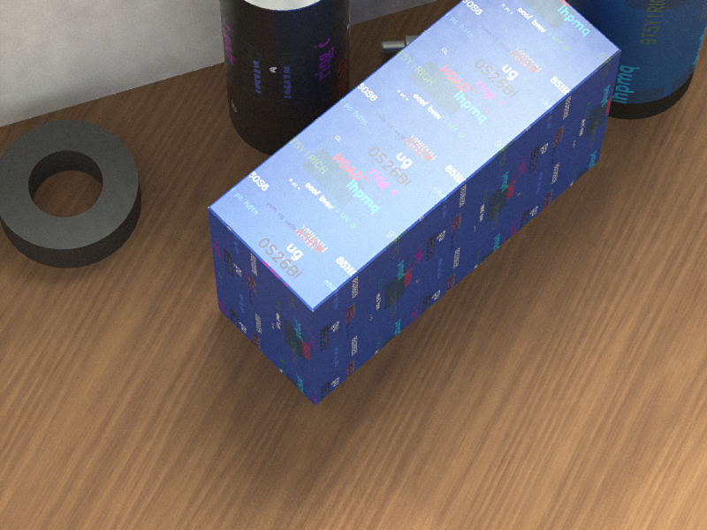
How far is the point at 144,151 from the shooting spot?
3.542 ft

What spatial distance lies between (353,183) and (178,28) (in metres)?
0.142

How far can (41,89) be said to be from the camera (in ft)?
3.502

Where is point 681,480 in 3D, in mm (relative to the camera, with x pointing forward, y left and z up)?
(1016, -135, -89)

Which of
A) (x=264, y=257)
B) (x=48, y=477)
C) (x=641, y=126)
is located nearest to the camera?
(x=264, y=257)

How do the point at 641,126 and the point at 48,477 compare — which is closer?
the point at 48,477

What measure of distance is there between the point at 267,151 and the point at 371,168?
0.378 feet

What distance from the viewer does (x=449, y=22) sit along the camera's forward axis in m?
0.993

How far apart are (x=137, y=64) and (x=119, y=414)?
0.158 metres

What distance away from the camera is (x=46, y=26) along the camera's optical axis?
1.024 metres

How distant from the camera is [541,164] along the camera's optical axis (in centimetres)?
101.9

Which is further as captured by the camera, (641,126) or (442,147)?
(641,126)

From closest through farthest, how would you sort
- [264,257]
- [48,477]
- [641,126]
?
[264,257]
[48,477]
[641,126]

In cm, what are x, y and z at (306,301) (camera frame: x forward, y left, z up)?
(94.1, 1.8, -1.4)

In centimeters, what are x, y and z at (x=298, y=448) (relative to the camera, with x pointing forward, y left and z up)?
(102.1, 2.3, -7.6)

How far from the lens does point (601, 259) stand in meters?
1.058

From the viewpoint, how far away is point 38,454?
3.346ft

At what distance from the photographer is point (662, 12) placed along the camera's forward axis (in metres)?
1.004

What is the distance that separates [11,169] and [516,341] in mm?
228

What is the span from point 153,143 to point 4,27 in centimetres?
9.8

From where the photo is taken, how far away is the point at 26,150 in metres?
1.058

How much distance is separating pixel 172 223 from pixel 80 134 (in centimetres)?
5.5

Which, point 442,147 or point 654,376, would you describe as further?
point 654,376
